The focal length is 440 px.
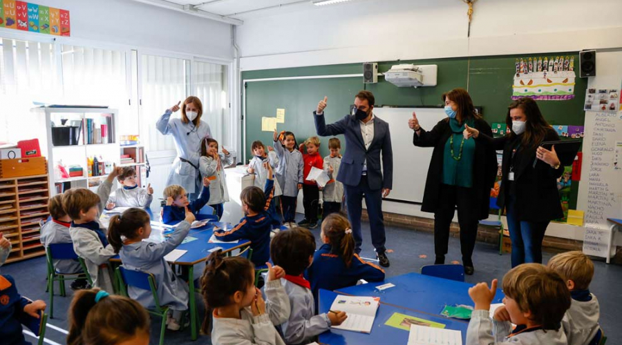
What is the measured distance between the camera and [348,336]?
182cm

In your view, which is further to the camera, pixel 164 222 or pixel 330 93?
pixel 330 93

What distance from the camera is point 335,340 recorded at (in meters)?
1.79

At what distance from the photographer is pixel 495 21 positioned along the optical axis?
17.0ft

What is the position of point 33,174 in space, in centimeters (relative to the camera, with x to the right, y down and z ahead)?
(-293, 2, 463)

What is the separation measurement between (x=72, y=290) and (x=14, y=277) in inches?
30.3

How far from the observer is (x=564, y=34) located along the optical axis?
4.73 meters

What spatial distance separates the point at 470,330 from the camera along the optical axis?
5.30 feet

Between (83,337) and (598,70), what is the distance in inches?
203

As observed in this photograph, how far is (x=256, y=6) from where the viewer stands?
21.5 ft

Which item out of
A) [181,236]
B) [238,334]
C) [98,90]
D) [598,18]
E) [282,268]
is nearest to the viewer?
[238,334]

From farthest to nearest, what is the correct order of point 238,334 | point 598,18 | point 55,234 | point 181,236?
point 598,18
point 55,234
point 181,236
point 238,334

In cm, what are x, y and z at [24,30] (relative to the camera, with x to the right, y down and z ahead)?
(-322, -161, 495)

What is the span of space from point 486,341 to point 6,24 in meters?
5.55

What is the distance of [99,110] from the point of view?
5160 millimetres

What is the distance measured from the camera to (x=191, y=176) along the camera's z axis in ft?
15.6

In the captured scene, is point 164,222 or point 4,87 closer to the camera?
point 164,222

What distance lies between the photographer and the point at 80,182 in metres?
5.27

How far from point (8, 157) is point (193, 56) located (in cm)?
327

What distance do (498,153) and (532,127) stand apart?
72.2 inches

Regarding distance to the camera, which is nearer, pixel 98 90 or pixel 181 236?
pixel 181 236

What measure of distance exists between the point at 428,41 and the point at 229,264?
475 centimetres

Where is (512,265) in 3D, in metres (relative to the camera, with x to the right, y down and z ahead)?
(1.67, 0.77, 3.65)
